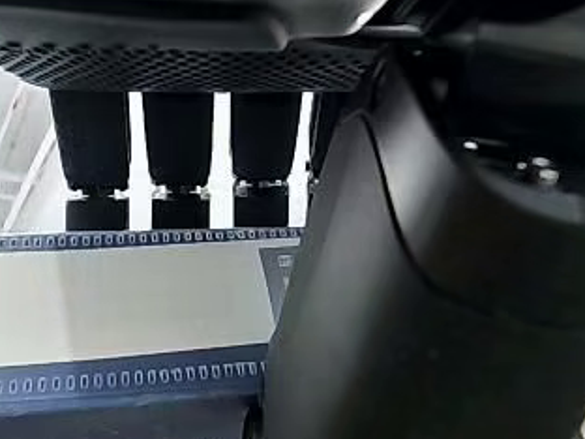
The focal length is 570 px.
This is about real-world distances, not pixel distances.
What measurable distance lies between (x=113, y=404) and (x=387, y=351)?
0.188ft

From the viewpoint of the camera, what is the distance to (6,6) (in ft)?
0.19

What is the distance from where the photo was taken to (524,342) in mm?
60

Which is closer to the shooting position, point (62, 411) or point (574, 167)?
point (574, 167)

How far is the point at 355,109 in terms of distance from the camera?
71mm

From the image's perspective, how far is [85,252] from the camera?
0.12m

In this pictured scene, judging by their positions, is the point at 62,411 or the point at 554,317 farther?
the point at 62,411

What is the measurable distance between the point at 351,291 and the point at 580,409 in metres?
0.03

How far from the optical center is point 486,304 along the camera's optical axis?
5.9cm

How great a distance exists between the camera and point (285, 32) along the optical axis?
0.07 meters

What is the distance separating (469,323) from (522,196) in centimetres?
1.4

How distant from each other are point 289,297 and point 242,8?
0.142 feet

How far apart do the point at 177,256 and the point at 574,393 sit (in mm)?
79

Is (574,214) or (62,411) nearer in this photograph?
(574,214)

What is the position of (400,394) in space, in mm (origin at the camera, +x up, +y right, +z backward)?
(-20, 12, -68)

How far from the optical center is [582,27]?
5.7cm

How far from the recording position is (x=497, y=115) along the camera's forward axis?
0.06 m

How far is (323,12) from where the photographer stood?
0.201ft

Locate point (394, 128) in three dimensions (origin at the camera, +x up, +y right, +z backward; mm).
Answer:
(10, 11, -62)

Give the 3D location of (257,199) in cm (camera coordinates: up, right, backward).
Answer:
(0.5, -0.9, -13.9)

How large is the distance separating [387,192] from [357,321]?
0.02 meters
